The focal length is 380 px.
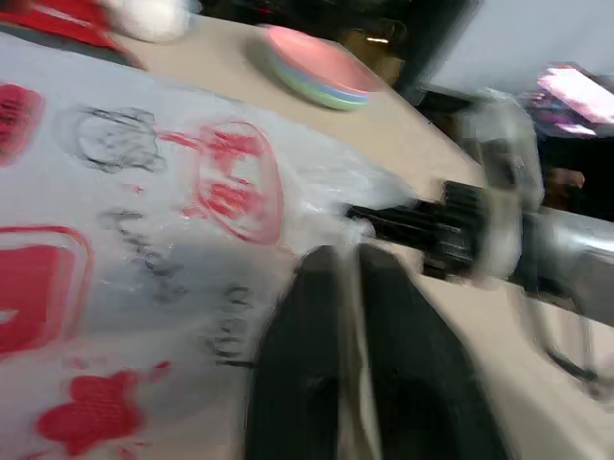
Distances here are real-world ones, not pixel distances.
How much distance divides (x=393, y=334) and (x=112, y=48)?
0.44m

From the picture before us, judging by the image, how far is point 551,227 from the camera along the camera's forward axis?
0.19 meters

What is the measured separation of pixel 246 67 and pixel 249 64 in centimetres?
1.4

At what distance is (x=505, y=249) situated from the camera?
181 mm

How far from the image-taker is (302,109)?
50.4cm

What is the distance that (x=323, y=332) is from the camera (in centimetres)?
6.6

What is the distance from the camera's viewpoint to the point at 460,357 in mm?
62

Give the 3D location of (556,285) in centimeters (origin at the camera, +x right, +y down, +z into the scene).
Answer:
(12.3, 2.7, 18.5)

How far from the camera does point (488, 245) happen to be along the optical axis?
0.594 feet

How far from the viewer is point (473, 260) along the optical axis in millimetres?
183

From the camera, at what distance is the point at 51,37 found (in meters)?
0.35

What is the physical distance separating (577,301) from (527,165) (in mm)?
73

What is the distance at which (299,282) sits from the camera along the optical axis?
7.8cm

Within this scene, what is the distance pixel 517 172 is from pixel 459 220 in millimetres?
40

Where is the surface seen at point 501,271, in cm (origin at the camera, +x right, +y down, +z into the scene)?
(9.4, 2.0, 18.3)

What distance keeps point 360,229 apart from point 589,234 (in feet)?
0.53

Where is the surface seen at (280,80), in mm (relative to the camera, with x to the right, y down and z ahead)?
(-38, -214, 537)
